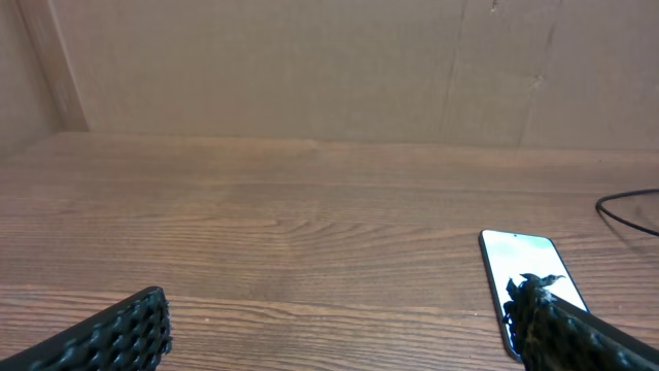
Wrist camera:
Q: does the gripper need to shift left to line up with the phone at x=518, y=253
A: no
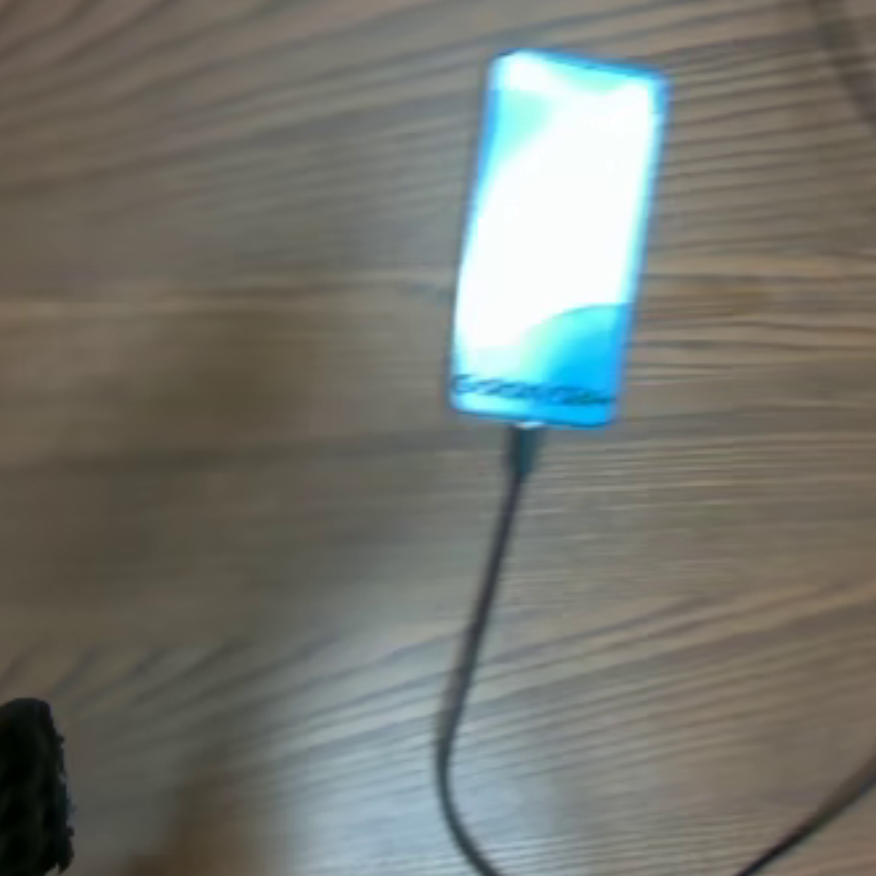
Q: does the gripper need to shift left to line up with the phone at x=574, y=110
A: no
